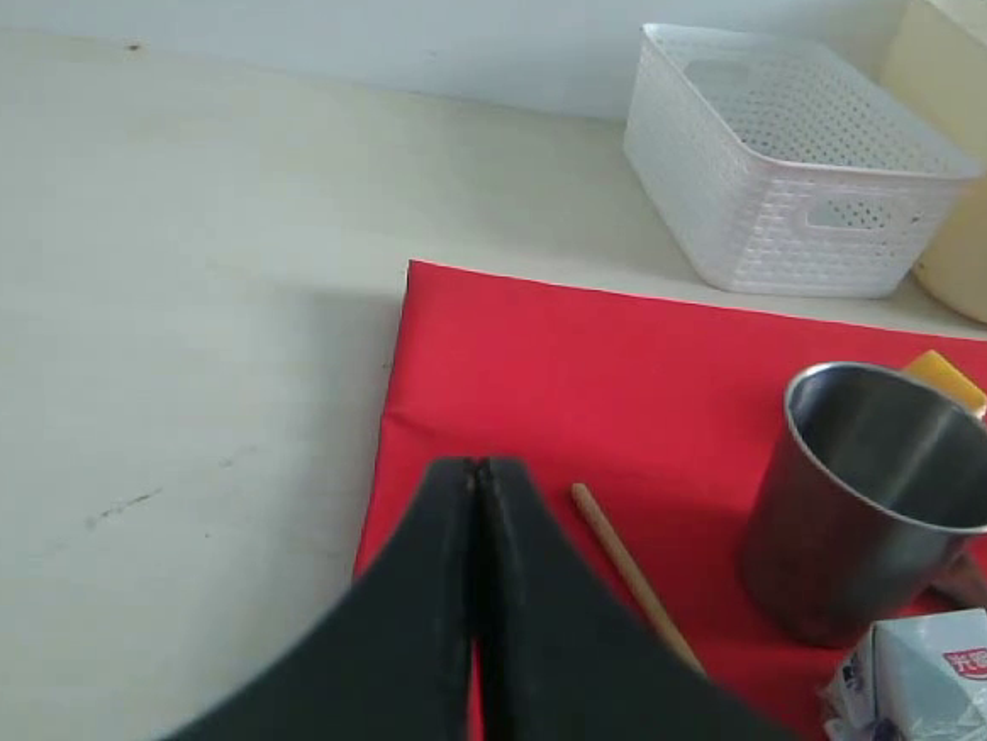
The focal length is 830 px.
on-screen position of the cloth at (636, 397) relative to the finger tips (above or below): Above.
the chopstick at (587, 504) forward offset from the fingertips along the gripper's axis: 18.4 cm.
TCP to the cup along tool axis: 17.5 cm.
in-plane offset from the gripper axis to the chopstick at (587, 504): Right by 4.4 cm, down by 12.4 cm.
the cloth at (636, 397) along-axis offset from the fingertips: 24.7 cm.
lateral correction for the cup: Right.
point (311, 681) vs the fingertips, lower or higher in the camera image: Lower.
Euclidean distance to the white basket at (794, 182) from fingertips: 37.4 cm.
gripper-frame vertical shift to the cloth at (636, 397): Down by 10.9 cm.
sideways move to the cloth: Right by 7.4 cm.
